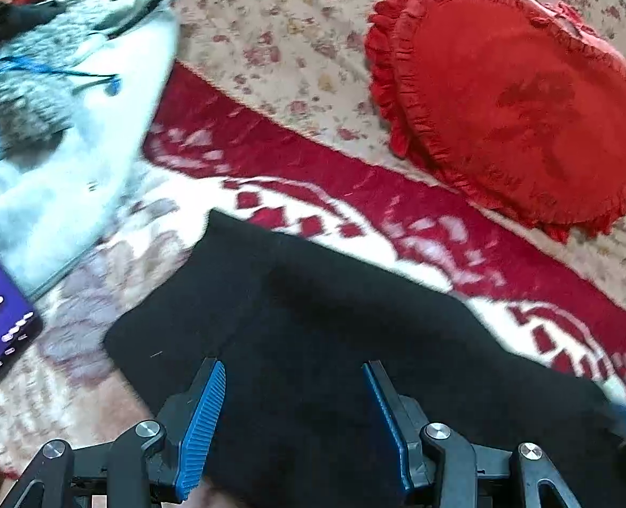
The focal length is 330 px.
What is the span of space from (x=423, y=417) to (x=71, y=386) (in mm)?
191

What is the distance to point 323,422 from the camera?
133 mm

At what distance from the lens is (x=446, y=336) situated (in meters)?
0.161

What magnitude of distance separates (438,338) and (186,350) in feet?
0.416

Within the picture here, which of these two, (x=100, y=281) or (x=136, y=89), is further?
(x=136, y=89)

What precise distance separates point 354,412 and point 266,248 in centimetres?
10.1

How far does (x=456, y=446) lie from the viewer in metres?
0.067

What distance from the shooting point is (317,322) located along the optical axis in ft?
0.539

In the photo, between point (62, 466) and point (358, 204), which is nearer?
point (62, 466)

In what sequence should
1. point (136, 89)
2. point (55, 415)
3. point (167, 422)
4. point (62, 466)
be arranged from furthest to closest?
point (136, 89) → point (55, 415) → point (167, 422) → point (62, 466)

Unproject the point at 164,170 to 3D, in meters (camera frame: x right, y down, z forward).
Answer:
(-0.138, -0.082, 0.281)

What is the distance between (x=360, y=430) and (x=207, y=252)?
0.128 meters

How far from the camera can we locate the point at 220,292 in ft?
0.555

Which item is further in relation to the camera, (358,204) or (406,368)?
(358,204)

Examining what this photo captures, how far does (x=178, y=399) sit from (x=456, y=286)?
19.6cm

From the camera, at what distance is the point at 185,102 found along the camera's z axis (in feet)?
1.062

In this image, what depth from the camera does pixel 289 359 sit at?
151 mm

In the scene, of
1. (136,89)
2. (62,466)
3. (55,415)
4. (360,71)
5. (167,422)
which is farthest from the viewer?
(360,71)

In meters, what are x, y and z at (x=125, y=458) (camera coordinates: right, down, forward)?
(-0.044, 0.047, 0.057)

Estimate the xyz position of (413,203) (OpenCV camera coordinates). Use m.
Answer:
(0.089, -0.046, 0.281)

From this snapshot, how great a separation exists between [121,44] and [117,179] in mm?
192

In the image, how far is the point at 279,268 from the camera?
0.180m

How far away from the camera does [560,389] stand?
0.481 ft
